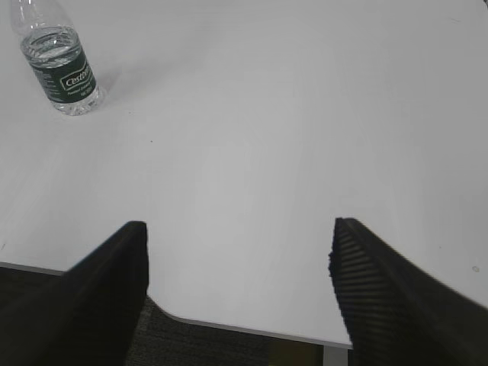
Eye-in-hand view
sideways alignment to the bottle near 51,49 (millimeters; use signs: + is right) = -192
sideways alignment to the dark green label near 69,83 (millimeters; count right as positive) = -188
the dark green label near 69,83 camera distance (millimeters) = 423
